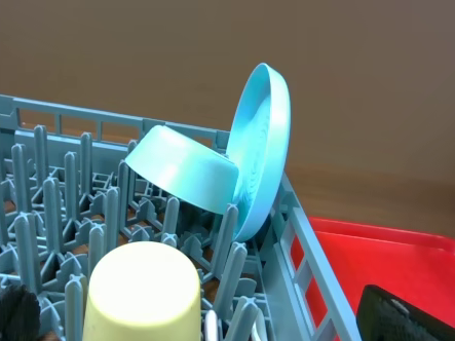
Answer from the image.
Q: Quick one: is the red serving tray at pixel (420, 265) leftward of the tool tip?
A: no
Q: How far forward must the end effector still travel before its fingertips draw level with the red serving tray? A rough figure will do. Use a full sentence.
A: The red serving tray lies ahead of the gripper tips, along the gripper axis, by 252 millimetres.
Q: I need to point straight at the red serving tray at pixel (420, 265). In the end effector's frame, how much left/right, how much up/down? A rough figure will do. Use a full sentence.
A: To line the gripper up with the red serving tray at pixel (420, 265) in its own frame, it should move 273 millimetres right and 196 millimetres down.
